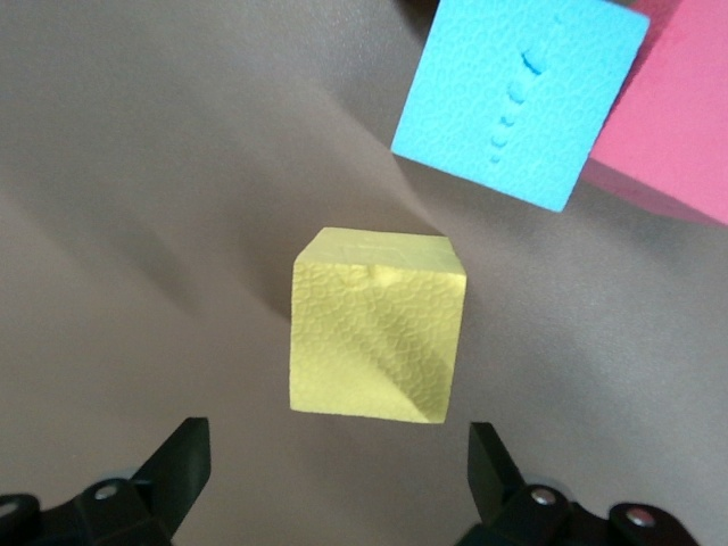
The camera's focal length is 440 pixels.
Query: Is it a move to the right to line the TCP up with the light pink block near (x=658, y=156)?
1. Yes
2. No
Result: 1
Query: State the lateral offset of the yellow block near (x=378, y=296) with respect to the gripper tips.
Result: 0.014 m to the right
